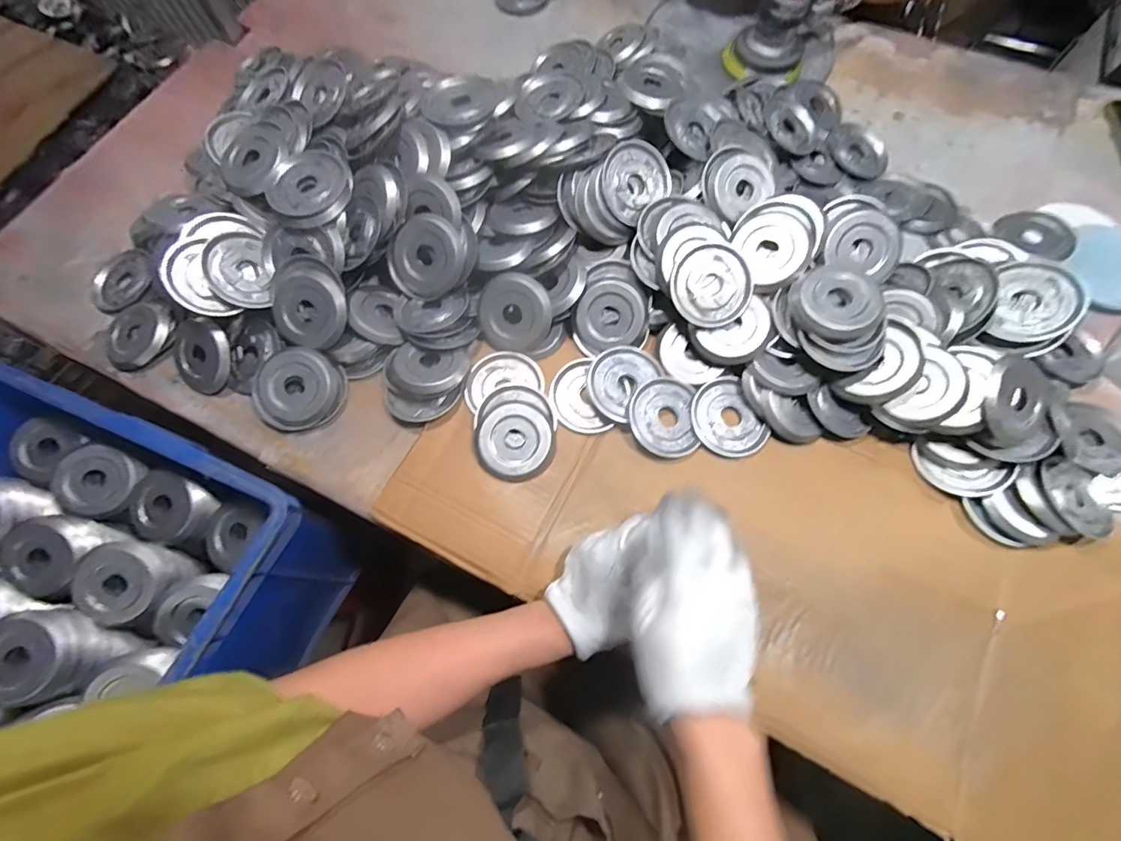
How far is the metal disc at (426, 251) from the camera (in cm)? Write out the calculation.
Edges: (426, 213), (426, 300)
Actual size ≈ 9.8 cm
Apparent size = 300 - 213 = 87 px
Focal length ≈ 480 px
Distance from the camera = focal length · actual size / apparent size = 480 · 9.8 / 87 = 54.1 cm
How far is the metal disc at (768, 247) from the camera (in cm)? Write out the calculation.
Edges: (752, 208), (788, 283)
Actual size ≈ 8.8 cm
Apparent size = √((788 - 752)² + (283 - 208)²) = 83 px
Distance from the camera = focal length · actual size / apparent size = 480 · 8.8 / 83 = 50.9 cm
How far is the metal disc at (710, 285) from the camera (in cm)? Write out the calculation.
Edges: (710, 243), (710, 328)
Actual size ≈ 8.9 cm
Apparent size = 328 - 243 = 85 px
Distance from the camera = focal length · actual size / apparent size = 480 · 8.9 / 85 = 50.3 cm
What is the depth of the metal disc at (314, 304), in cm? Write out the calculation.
Edges: (309, 258), (309, 349)
Actual size ≈ 9.9 cm
Apparent size = 349 - 258 = 91 px
Distance from the camera = focal length · actual size / apparent size = 480 · 9.9 / 91 = 52.2 cm
